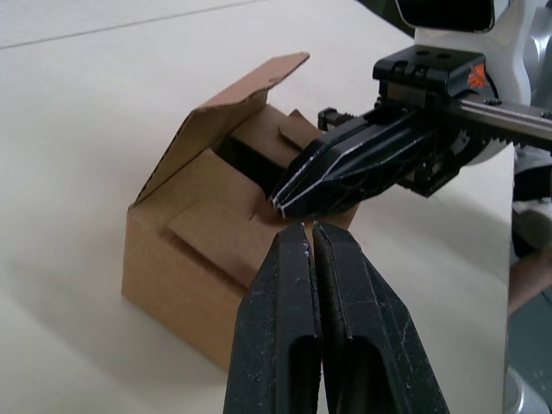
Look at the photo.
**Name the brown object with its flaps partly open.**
A cardboard box

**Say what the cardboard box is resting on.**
The cardboard box is on a white table.

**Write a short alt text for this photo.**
Two black robot grippers work close to an open container on a pale tabletop.

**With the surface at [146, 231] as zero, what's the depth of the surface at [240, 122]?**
Around 4.3 centimeters.

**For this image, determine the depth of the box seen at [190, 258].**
Around 11.2 centimeters.

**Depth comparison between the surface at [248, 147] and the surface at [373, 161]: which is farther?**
The surface at [248, 147].

